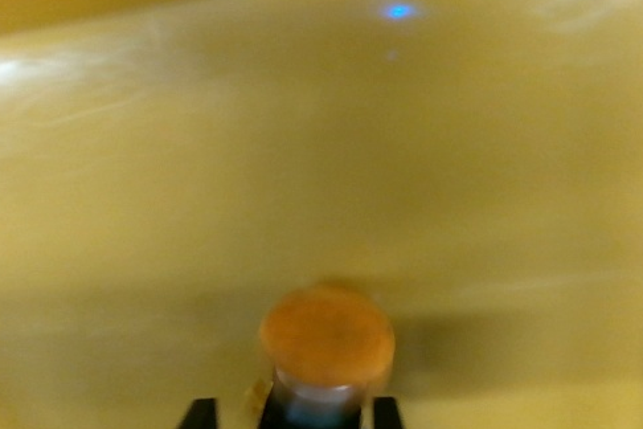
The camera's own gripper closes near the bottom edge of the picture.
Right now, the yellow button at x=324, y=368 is 34 mm from the gripper tips.
